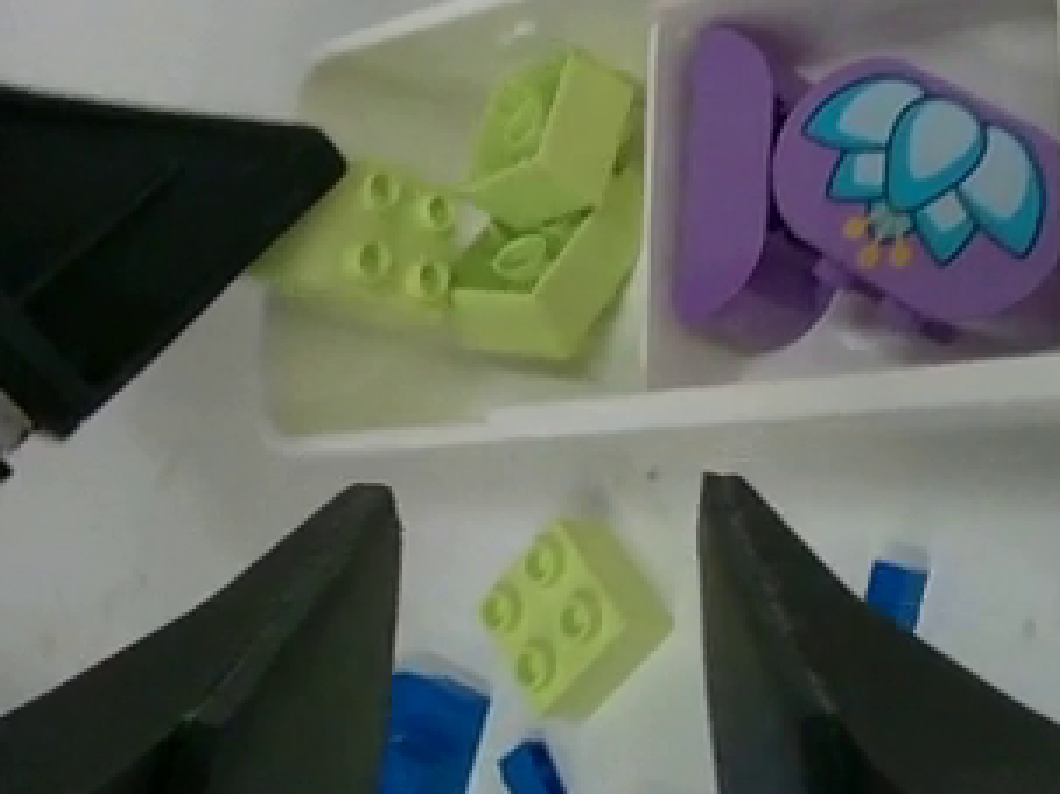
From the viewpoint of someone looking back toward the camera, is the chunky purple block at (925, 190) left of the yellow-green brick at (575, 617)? Yes
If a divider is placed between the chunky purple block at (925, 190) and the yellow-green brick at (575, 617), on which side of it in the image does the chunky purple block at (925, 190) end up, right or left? Right
